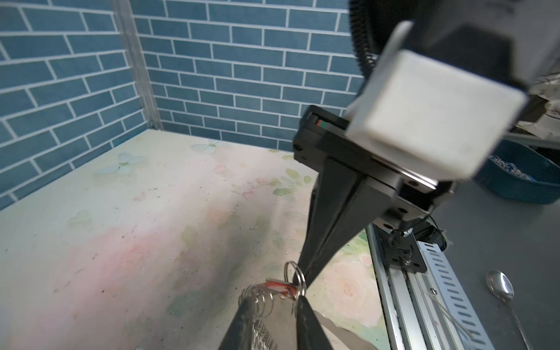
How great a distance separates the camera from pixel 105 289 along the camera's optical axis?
0.28m

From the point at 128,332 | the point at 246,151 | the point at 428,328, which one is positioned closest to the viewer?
the point at 128,332

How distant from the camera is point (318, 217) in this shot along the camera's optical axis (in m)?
0.12

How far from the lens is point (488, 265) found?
14.05 inches

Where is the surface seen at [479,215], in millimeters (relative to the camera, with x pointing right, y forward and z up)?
(486, 461, -60)

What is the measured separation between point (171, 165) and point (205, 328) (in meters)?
0.39

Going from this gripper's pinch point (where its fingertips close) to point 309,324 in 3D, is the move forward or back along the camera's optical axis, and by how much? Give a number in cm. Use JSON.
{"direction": "back", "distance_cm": 2.3}

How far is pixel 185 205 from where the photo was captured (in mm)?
408

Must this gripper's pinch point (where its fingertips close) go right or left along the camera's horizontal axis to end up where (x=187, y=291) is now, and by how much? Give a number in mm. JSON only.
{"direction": "left", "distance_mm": 123}

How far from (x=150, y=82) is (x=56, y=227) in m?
0.49

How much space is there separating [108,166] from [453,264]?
772 millimetres

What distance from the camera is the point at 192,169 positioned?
50.6cm

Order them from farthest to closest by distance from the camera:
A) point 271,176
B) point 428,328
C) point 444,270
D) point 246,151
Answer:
point 246,151 → point 271,176 → point 444,270 → point 428,328

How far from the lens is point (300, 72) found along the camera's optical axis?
0.55m

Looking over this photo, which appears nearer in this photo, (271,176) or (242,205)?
(242,205)

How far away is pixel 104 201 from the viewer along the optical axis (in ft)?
1.32

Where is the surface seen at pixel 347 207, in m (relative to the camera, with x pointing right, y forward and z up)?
(0.042, 0.113, -0.011)

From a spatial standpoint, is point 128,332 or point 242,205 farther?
point 242,205

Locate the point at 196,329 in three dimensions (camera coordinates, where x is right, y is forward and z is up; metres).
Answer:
(-0.097, 0.248, -0.167)

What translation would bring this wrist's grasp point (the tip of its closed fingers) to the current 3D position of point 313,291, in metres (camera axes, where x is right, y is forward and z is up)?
(0.061, 0.202, -0.096)

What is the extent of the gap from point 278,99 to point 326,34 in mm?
192

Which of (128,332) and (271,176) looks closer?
(128,332)

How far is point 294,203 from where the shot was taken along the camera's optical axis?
0.44m

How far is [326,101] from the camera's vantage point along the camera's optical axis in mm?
572

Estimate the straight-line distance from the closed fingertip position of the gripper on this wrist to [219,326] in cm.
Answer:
20.7

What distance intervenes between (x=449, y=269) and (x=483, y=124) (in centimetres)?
41.8

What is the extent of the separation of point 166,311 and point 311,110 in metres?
0.29
